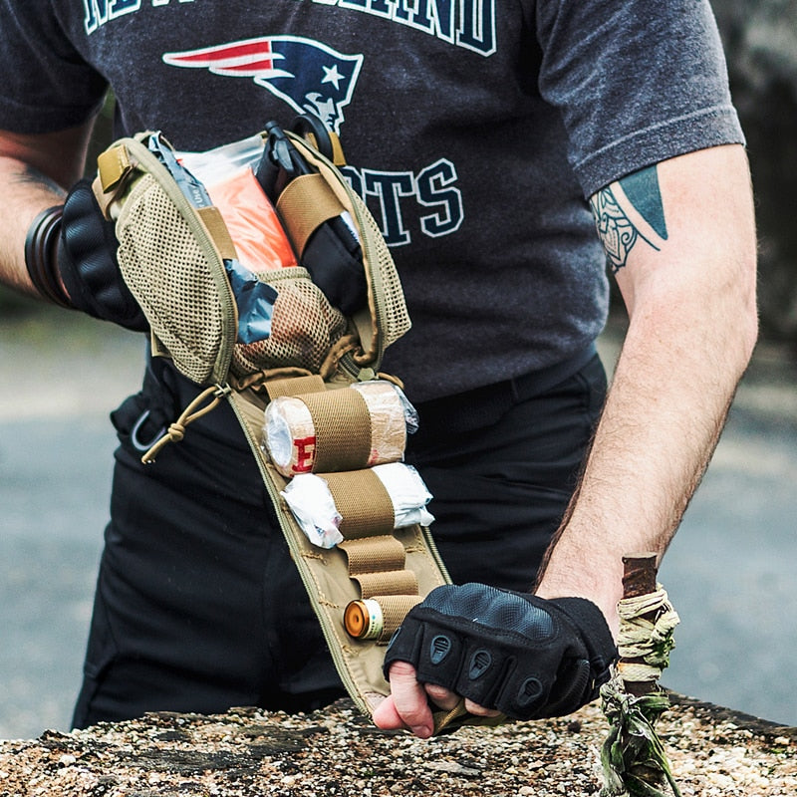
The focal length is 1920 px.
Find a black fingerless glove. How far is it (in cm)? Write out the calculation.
Pixel: (508, 650)
Opposite edges: (395, 634), (610, 664)
Span in the image = √((610 - 395)² + (664 - 634)²) = 217 px
Physical span ≈ 10.6 cm
Distance from the camera = focal length · physical span / span in the image = 1920 · 10.6 / 217 = 93.8 cm
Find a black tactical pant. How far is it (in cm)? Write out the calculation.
Pixel: (241, 571)
Opposite edges: (90, 635), (596, 415)
Span in the image = √((596 - 90)² + (635 - 415)²) = 552 px
Physical span ≈ 39.6 cm
Distance from the camera = focal length · physical span / span in the image = 1920 · 39.6 / 552 = 137.7 cm
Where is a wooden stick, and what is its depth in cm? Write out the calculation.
Pixel: (635, 589)
Opposite edges: (638, 696), (640, 553)
Span in the image = √((640 - 638)² + (696 - 553)²) = 143 px
Physical span ≈ 6.8 cm
Distance from the camera = focal length · physical span / span in the image = 1920 · 6.8 / 143 = 91.3 cm
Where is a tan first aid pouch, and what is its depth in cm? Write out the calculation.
Pixel: (283, 367)
Opposite edges: (153, 132), (447, 725)
Span in the image = √((447 - 153)² + (725 - 132)²) = 662 px
Physical span ≈ 38.5 cm
Distance from the camera = focal length · physical span / span in the image = 1920 · 38.5 / 662 = 111.7 cm
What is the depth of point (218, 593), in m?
1.370
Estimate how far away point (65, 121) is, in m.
1.500
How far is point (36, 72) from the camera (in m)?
1.443
